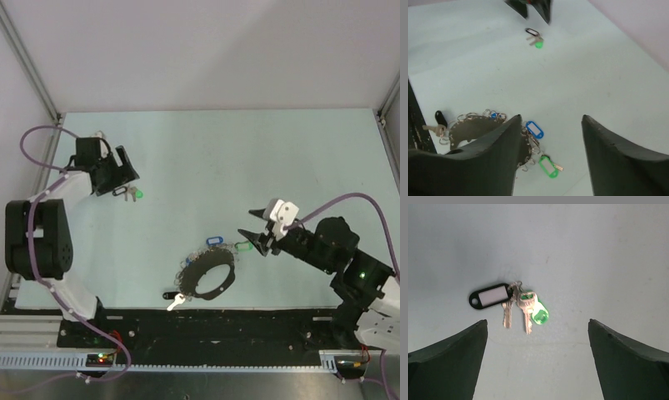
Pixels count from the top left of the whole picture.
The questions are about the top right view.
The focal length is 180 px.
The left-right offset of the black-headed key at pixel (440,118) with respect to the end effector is 0.235 m left.
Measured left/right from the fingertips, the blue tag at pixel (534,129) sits 0.040 m left.
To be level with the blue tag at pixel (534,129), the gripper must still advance 0.116 m.
